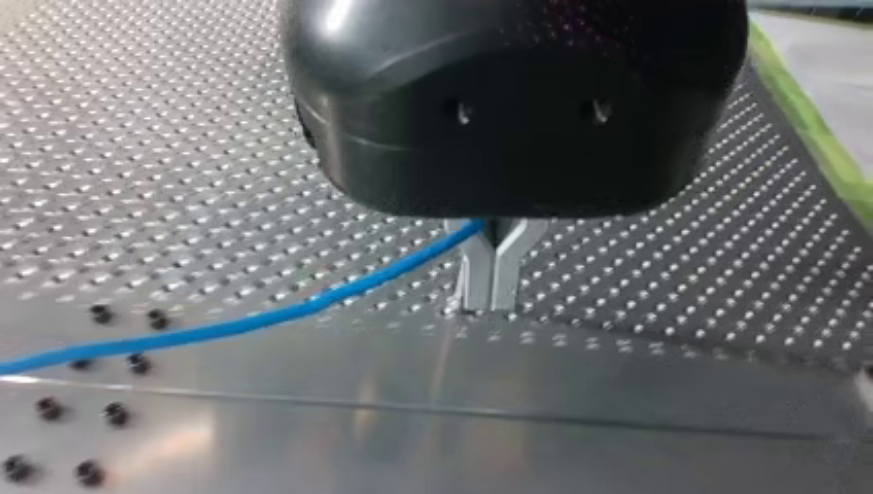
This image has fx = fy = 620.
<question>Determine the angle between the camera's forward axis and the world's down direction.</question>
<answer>49 degrees</answer>
